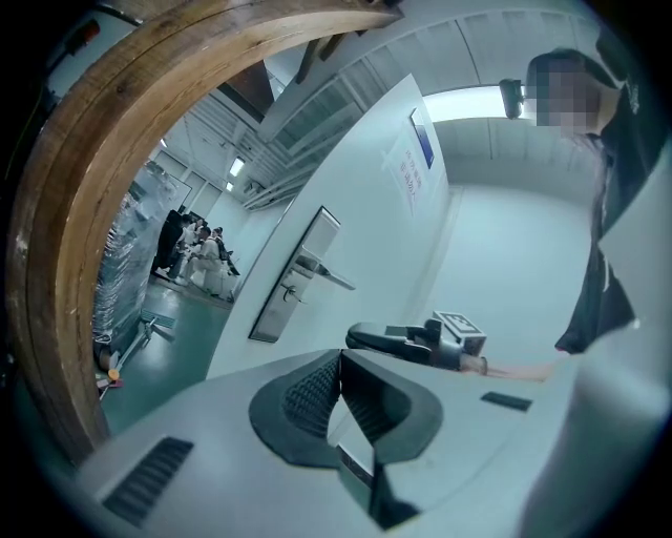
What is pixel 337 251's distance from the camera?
16.07 inches

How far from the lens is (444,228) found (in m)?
0.982

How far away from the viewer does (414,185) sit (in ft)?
1.954

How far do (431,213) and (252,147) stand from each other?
3380 mm

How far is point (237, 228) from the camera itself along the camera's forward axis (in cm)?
431.7

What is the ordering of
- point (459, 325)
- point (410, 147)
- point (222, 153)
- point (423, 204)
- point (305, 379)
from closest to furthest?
point (305, 379)
point (459, 325)
point (410, 147)
point (423, 204)
point (222, 153)

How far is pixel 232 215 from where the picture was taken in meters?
4.137

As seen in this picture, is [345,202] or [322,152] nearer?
[345,202]

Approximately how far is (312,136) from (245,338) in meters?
2.326

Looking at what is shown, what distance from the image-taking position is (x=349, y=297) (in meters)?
0.492

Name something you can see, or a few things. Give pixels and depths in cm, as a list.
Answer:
- printed sheet (410, 169): 54.5 cm

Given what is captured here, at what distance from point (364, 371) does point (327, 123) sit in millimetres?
2209

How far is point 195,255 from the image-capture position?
2597 millimetres

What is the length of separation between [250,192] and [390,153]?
487.0 cm

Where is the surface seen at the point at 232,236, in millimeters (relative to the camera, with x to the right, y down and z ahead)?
(-3223, -1000, 4280)

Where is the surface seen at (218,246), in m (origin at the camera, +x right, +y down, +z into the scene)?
(-2.540, -0.496, 2.903)

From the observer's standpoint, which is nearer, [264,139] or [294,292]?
[294,292]

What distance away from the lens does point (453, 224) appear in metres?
0.956
